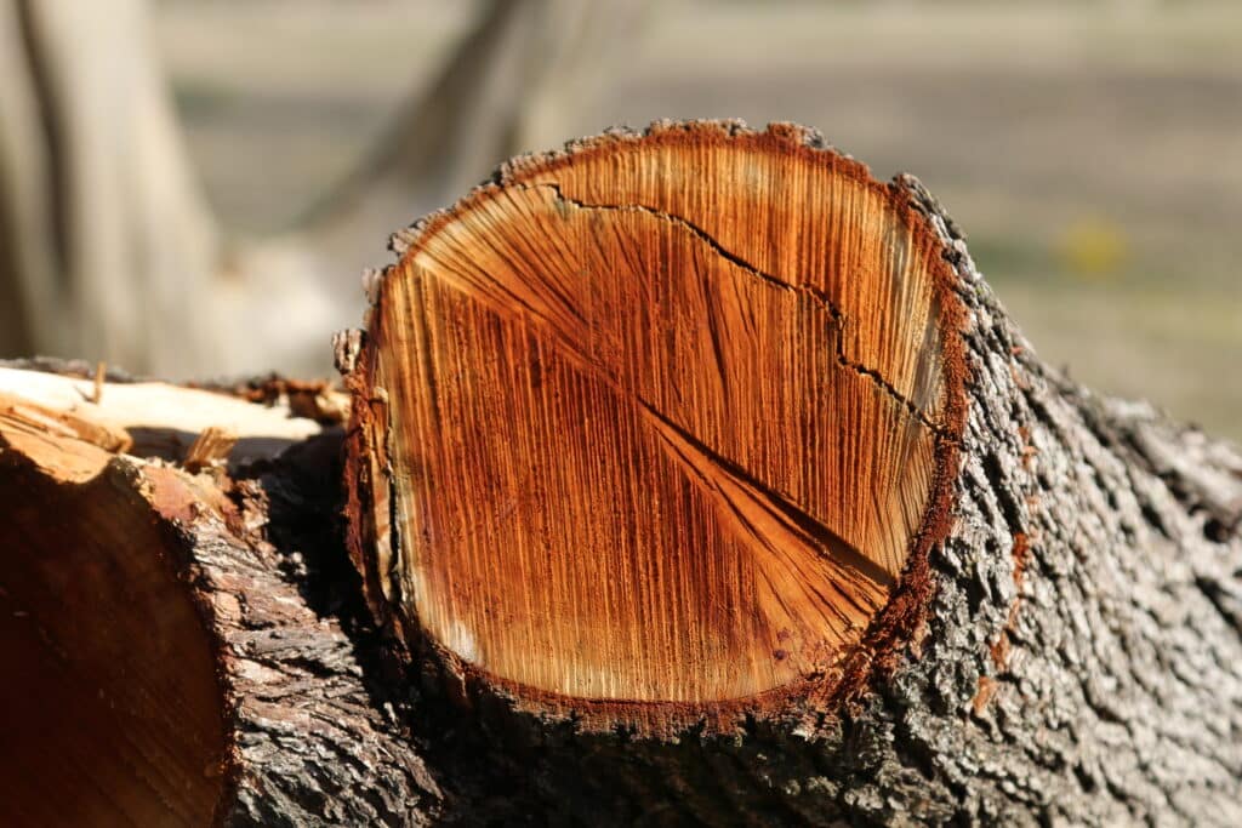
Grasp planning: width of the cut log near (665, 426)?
25.0 centimeters
